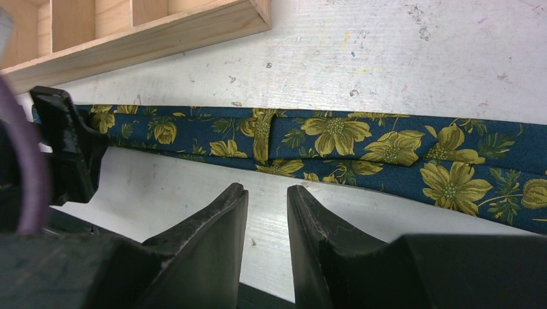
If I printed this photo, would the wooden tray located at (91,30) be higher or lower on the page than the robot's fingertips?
Higher.
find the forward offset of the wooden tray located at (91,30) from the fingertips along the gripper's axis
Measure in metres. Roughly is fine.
0.24 m.
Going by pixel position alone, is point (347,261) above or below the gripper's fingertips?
Below.
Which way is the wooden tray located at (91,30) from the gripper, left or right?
Left.
